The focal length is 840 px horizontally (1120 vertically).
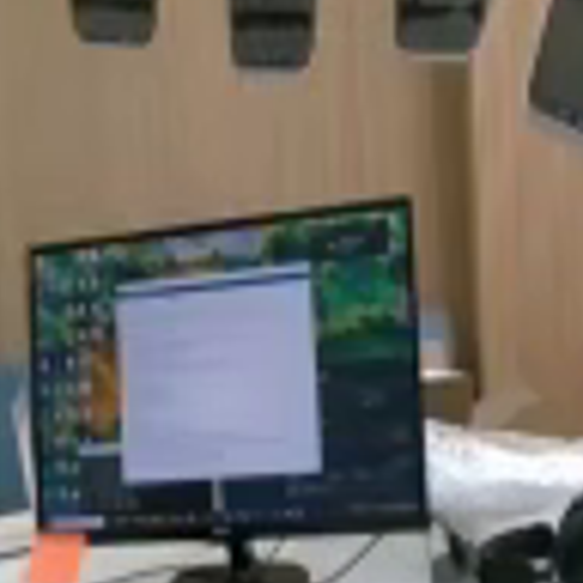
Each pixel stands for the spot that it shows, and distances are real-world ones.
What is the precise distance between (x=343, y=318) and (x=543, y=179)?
1641 mm

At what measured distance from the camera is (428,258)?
2.826m

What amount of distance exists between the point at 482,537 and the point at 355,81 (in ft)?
5.986

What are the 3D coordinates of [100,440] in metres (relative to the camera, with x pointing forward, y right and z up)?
(1.158, -0.271, -0.159)

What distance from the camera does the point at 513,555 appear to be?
110.9cm

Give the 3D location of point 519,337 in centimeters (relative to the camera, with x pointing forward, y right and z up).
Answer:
(259.5, 69.1, -10.8)

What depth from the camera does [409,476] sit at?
3.534 feet

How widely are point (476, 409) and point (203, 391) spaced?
55.57 inches

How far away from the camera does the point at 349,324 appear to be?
1104 millimetres

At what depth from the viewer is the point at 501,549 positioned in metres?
1.123

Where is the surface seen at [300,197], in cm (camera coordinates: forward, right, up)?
(283.0, 2.6, 23.6)

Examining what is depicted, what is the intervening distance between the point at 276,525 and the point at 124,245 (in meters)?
0.362

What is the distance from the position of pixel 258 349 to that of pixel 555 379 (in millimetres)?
1707

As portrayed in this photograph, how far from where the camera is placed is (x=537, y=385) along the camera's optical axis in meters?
2.599

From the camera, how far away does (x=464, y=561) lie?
1.156 metres

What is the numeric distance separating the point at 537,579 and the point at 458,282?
5.820 feet

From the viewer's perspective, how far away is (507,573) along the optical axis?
3.560 ft

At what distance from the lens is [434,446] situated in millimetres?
1164
